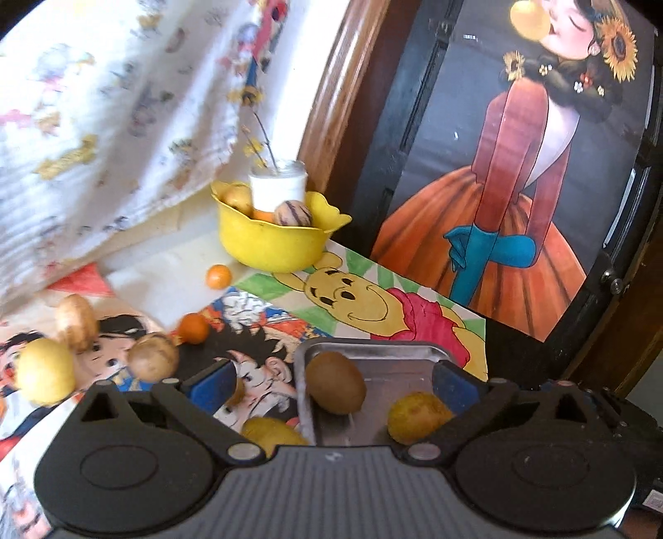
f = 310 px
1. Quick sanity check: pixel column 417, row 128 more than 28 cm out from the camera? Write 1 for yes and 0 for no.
1
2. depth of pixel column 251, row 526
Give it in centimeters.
Approximately 3.8 cm.
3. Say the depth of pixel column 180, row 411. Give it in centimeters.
Approximately 7.2 cm.
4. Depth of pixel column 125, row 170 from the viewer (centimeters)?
Approximately 27.6 cm.
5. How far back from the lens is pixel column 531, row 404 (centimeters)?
Approximately 7.6 cm.
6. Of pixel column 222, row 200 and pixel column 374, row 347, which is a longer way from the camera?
Pixel column 222, row 200.
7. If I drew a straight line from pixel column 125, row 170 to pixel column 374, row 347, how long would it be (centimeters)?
Approximately 36.6 cm.
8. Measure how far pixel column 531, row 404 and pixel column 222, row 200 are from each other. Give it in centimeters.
Approximately 44.5 cm.
